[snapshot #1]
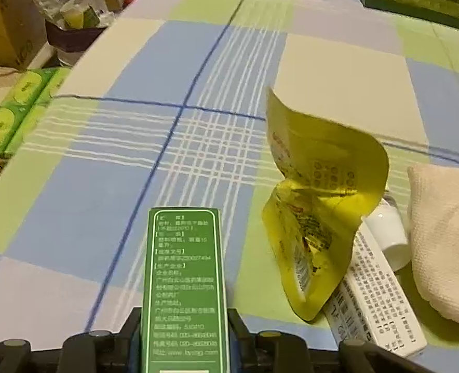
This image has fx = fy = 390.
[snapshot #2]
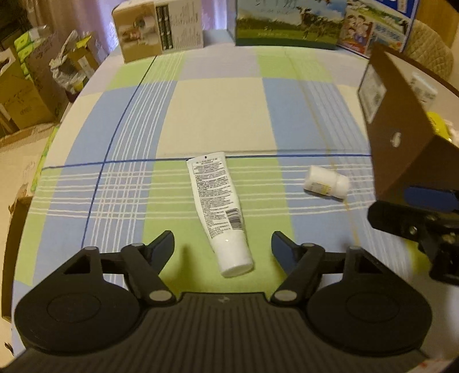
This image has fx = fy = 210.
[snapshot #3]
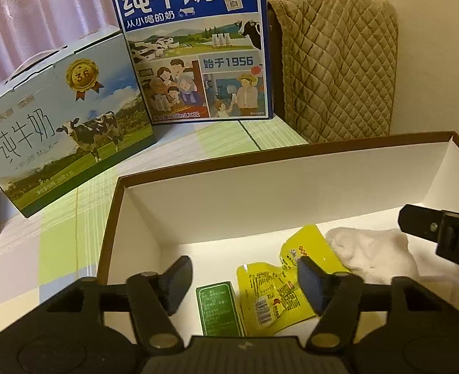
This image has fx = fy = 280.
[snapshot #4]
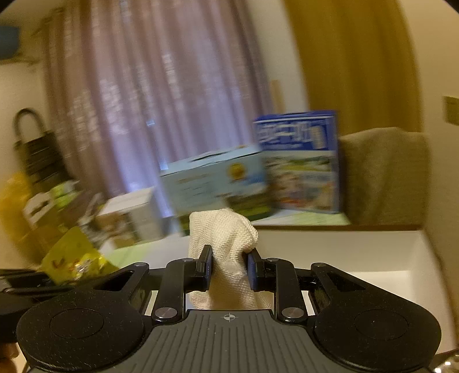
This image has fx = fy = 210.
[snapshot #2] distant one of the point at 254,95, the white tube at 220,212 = The point at 254,95
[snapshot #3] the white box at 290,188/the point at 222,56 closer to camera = The white box at 290,188
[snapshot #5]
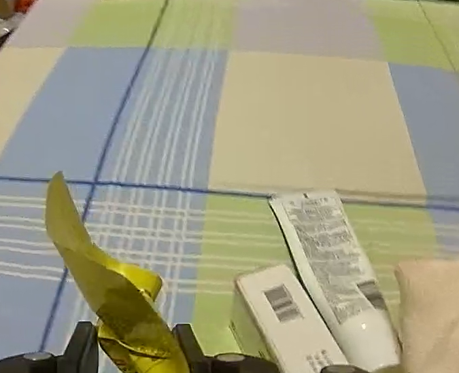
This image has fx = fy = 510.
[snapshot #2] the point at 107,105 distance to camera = 0.310 m
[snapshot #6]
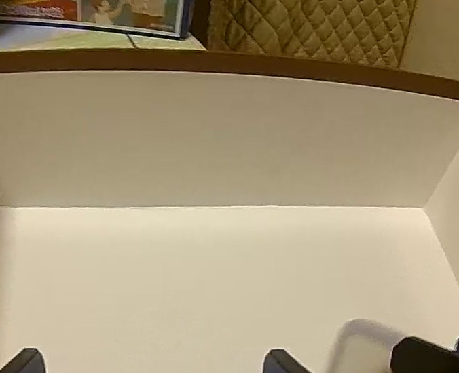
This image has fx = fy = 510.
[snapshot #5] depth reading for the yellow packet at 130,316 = 0.115 m
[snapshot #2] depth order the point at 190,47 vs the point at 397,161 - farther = The point at 190,47
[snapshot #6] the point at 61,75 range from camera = 0.247 m
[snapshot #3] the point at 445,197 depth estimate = 0.248 m
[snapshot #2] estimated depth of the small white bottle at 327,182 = 0.203 m
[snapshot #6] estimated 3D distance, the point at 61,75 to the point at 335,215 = 0.212 m
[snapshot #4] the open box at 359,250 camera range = 0.338 m
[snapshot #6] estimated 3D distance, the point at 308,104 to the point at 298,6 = 0.412 m
